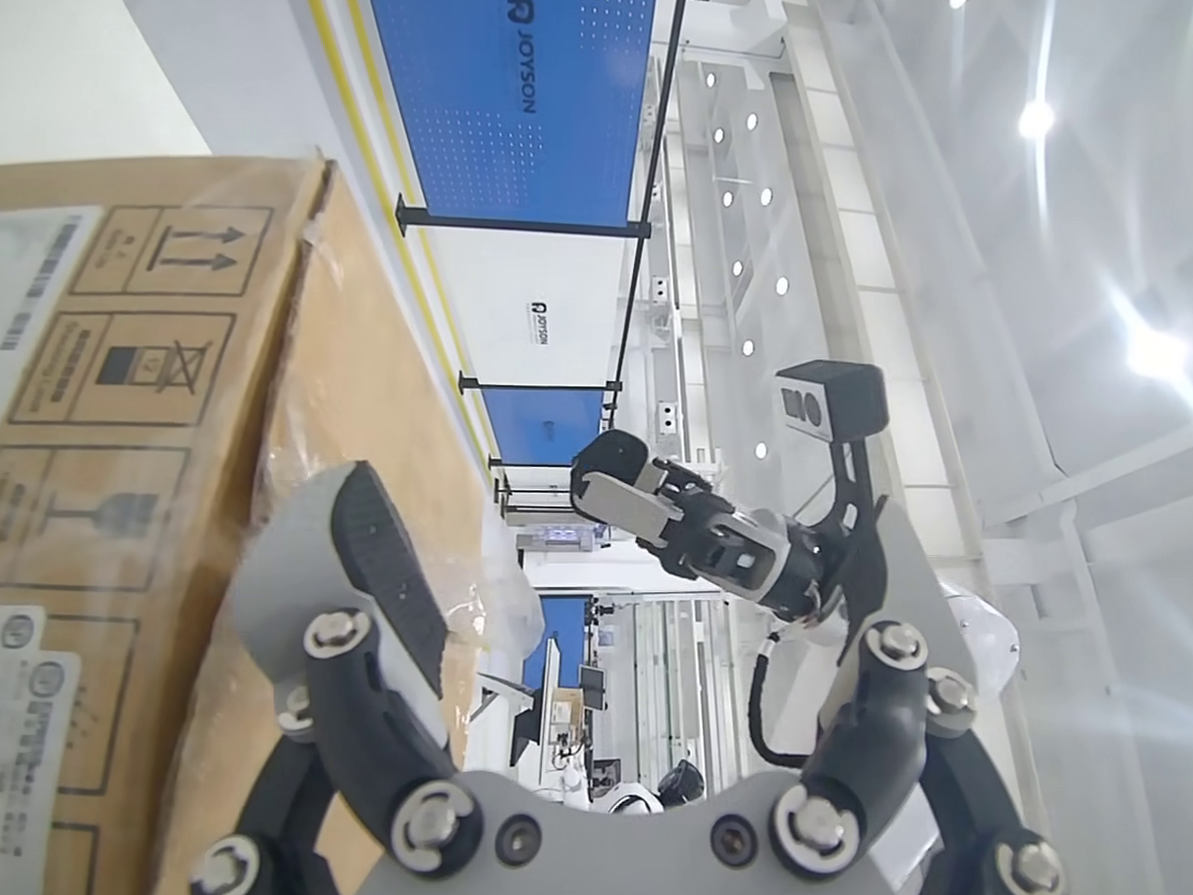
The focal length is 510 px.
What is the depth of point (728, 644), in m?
8.691
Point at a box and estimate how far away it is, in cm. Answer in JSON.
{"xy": [108, 308], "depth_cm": 12.4}
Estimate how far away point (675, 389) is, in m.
9.178
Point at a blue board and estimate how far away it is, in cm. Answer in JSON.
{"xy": [514, 29], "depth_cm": 165.6}
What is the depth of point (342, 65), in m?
1.634
